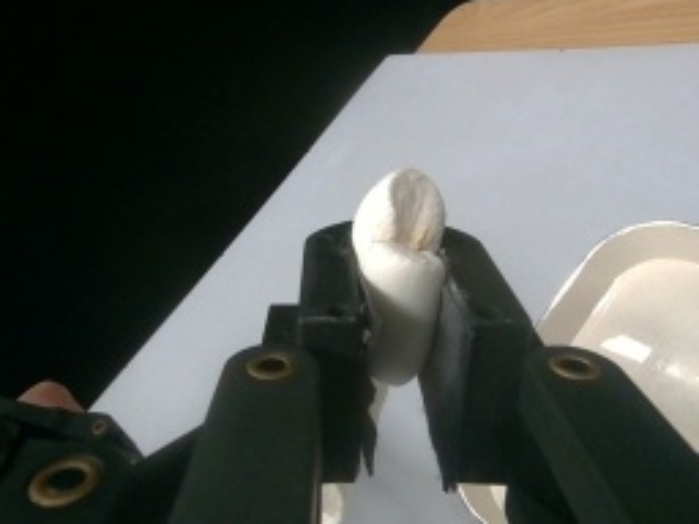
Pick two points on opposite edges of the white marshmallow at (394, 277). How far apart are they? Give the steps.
True span ≈ 1.3 cm
Edges: (363, 279), (447, 276)
Span in pixels = sqrt((447 - 363)^2 + (279 - 276)^2) = 84 px
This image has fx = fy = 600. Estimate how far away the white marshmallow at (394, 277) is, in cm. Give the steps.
Depth = focal length * true span / span in pixels = 600 * 1.3 / 84 = 9.3 cm
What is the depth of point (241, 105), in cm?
105.2
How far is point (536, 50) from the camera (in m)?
0.429
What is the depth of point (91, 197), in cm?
97.4
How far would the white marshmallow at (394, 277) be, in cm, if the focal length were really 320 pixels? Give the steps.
Depth = focal length * true span / span in pixels = 320 * 1.3 / 84 = 5.0 cm
